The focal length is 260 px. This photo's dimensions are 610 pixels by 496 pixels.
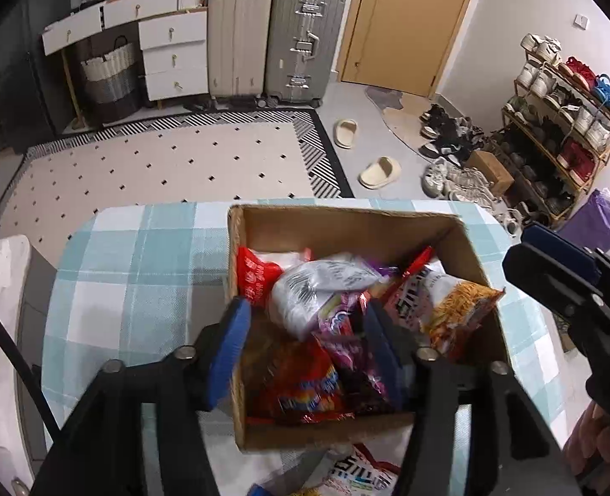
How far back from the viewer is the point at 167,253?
29.7 cm

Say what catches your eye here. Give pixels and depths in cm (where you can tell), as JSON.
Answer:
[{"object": "silver-and-purple bag", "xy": [314, 291]}, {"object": "orange noodle-snack bag", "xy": [453, 308]}, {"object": "blue-checked table", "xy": [136, 274], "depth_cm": 27.2}, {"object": "open cardboard box", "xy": [343, 224], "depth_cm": 22.5}]

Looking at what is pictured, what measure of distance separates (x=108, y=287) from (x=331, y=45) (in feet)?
5.41

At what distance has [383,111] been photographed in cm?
195.0

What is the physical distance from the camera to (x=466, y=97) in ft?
6.44

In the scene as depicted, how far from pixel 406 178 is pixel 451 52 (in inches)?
72.79

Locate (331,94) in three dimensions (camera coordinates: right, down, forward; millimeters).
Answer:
(231, -1319, 1970)

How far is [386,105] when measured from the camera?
203.0cm

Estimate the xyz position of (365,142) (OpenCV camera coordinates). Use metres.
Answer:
(0.410, -0.710, 1.631)

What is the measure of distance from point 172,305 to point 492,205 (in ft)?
5.82

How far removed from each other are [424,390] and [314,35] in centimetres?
167.3

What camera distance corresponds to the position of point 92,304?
9.30 inches

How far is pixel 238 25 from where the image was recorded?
1.02 m

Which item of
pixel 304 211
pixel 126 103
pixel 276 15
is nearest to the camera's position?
pixel 304 211

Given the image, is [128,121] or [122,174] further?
[128,121]

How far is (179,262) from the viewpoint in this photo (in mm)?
294

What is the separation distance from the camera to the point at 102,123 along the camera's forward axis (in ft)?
4.23

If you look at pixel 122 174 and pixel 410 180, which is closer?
pixel 122 174
